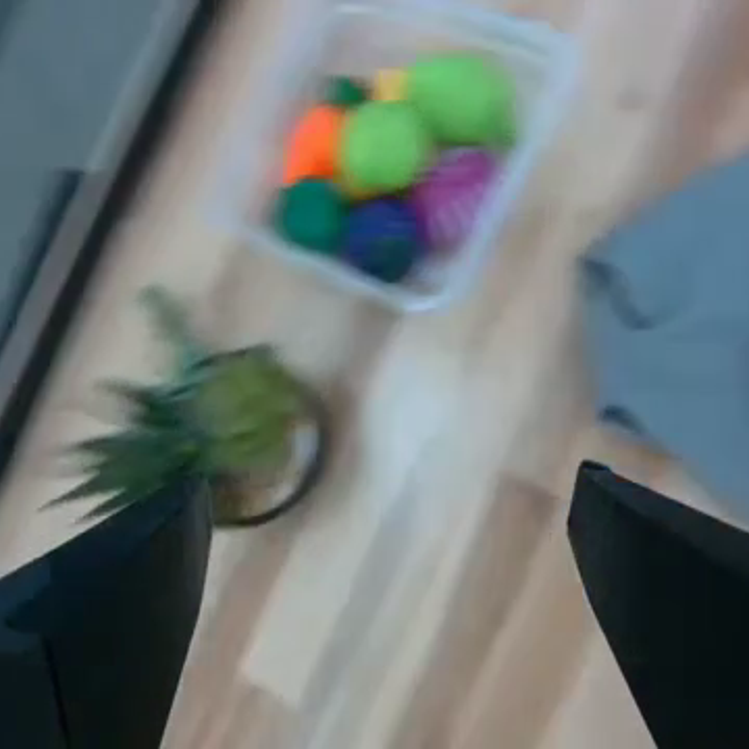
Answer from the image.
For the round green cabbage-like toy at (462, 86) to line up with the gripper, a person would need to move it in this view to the left.
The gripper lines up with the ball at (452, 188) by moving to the right.
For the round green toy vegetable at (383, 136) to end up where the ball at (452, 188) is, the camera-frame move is 4.0 centimeters right, 2.5 centimeters down and 1.3 centimeters forward.
